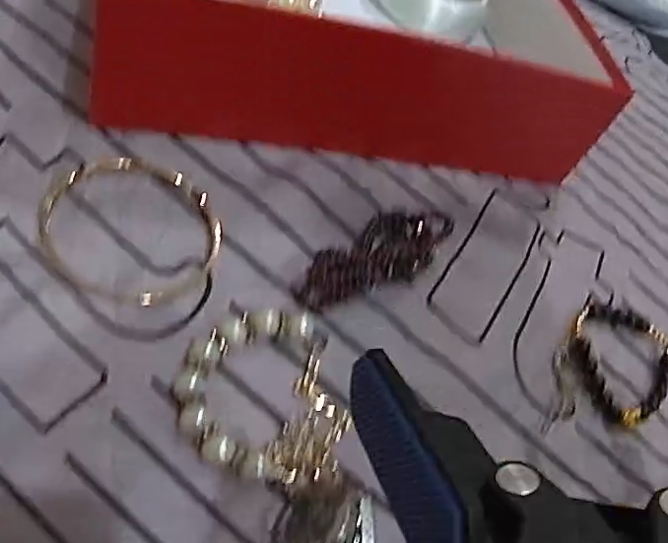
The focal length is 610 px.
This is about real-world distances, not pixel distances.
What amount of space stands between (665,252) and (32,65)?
0.333 metres

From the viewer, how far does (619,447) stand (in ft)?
0.762

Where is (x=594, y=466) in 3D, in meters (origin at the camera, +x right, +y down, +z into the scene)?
(0.110, 0.079, 0.223)

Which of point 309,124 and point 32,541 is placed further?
point 309,124

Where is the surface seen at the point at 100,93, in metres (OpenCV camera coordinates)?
(-0.082, -0.064, 0.198)

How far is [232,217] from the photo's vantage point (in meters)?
0.216

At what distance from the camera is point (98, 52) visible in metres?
0.182

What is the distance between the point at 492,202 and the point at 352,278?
93 millimetres

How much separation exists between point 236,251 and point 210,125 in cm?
5.1

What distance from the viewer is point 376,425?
4.51 inches

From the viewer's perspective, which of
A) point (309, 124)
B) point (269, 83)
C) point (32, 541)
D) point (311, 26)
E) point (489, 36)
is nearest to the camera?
point (32, 541)

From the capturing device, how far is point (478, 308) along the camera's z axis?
0.239 meters

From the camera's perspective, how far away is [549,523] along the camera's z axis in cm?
7.6

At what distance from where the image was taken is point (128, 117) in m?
0.211

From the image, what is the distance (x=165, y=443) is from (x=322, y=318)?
70 mm

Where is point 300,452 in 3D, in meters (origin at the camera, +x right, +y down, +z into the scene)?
(-0.008, 0.056, 0.183)

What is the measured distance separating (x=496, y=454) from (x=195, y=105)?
0.169 metres

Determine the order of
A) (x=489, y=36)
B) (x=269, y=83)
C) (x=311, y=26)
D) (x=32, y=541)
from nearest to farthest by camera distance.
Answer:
(x=32, y=541)
(x=311, y=26)
(x=269, y=83)
(x=489, y=36)

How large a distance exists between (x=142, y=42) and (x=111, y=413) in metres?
0.119

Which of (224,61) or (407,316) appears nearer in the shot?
(224,61)

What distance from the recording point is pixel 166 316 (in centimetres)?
18.9

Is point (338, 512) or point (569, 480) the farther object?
point (569, 480)

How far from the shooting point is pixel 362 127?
23.7 centimetres
